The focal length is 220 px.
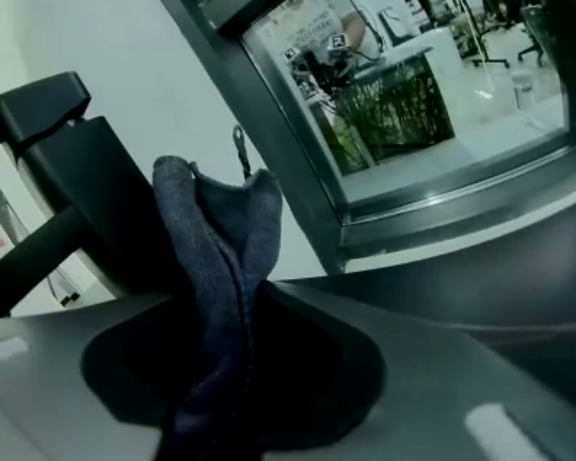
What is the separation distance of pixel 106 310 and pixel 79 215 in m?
0.04

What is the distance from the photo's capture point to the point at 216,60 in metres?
0.28

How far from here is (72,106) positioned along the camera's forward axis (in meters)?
0.06

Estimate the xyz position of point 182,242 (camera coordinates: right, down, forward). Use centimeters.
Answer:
(-4.3, 0.6, 8.6)

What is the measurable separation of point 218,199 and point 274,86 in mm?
434

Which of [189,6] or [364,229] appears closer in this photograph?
[189,6]

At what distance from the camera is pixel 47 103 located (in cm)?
4.7

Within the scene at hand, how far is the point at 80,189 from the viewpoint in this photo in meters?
0.06

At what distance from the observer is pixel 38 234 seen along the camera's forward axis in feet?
0.17

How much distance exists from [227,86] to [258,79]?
0.11 metres

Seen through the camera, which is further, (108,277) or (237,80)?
(237,80)

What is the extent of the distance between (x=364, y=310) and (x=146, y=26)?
15.56 inches

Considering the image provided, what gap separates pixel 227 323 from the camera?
0.09 metres

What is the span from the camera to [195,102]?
0.26 meters

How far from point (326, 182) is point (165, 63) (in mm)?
452

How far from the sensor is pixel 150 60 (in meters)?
0.19

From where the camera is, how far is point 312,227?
465 millimetres

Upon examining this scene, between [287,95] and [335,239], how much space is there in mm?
362

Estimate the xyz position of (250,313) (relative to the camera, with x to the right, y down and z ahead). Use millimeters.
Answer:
(-15, 38, 99)

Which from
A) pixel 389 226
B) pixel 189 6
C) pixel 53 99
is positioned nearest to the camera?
pixel 53 99

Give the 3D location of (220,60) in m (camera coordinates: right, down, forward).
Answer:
(-0.104, -0.281, 0.281)

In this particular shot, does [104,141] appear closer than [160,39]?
Yes

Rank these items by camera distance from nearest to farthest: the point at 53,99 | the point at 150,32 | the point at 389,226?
1. the point at 53,99
2. the point at 150,32
3. the point at 389,226
